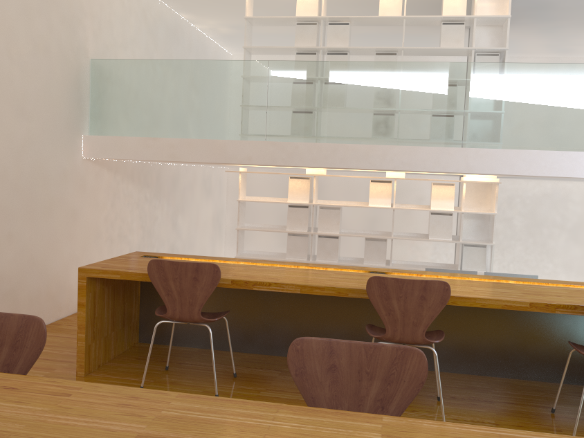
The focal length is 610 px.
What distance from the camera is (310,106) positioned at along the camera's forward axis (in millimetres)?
5777

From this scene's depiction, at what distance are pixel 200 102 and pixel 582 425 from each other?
4301 millimetres

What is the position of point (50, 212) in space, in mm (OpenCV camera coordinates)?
(-2203, -57, 5556)

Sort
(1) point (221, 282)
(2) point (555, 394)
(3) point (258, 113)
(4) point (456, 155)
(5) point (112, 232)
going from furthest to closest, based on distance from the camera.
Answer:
(5) point (112, 232)
(3) point (258, 113)
(4) point (456, 155)
(2) point (555, 394)
(1) point (221, 282)

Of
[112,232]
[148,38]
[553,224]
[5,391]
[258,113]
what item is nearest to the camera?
[5,391]

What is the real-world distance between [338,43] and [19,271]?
4.07 meters

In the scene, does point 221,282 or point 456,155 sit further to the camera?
point 456,155

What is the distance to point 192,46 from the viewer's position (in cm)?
907

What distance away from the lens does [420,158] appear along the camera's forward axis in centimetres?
553

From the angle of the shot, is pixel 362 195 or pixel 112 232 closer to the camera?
pixel 112 232

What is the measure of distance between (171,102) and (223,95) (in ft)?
1.74

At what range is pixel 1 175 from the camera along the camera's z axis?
15.9 ft

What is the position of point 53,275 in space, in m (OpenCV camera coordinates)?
(-2.22, 0.52, 5.67)

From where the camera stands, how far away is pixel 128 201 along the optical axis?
718 cm

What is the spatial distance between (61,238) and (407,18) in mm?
4232

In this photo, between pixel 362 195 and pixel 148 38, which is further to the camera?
pixel 362 195

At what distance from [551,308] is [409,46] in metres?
7.70

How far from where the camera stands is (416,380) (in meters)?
1.68

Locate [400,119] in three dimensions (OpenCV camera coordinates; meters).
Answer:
(1.00, -0.91, 5.64)

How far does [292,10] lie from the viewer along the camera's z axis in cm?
802

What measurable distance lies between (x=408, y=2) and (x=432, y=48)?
3.99ft

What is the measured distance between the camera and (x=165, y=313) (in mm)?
3288

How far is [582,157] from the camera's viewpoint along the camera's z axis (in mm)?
5308
